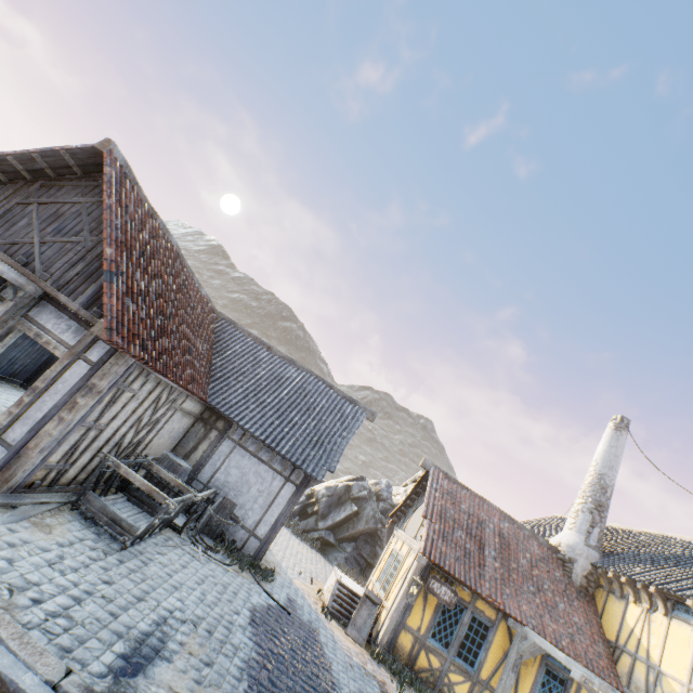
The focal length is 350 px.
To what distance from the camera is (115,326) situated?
5773 millimetres

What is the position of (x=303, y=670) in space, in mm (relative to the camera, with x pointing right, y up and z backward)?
(-829, -6285, -6715)

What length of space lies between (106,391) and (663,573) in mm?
16062

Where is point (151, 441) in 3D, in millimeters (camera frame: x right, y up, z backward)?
(-5165, -2504, -9156)

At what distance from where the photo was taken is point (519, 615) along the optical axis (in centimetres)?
1019

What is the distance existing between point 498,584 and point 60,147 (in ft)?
51.5

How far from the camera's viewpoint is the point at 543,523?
62.6ft

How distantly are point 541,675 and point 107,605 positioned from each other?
1191 centimetres

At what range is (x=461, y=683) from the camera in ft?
32.1

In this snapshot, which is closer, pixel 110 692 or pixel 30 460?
pixel 110 692

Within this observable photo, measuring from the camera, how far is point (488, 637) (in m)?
10.2

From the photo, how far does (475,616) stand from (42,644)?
430 inches

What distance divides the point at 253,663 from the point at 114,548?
323cm

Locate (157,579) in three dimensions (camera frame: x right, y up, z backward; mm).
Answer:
(-3476, -4293, -6375)

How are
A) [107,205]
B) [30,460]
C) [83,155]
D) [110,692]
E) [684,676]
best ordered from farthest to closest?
[684,676] > [83,155] > [107,205] > [30,460] > [110,692]

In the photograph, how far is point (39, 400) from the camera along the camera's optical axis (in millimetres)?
6098

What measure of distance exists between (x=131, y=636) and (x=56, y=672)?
132 centimetres

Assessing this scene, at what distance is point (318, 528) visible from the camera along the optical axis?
1861cm

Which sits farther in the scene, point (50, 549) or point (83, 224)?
point (83, 224)

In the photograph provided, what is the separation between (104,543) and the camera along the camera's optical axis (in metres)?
6.37

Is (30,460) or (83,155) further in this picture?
(83,155)

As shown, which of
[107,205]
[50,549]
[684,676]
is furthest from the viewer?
[684,676]

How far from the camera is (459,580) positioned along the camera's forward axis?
10320 millimetres
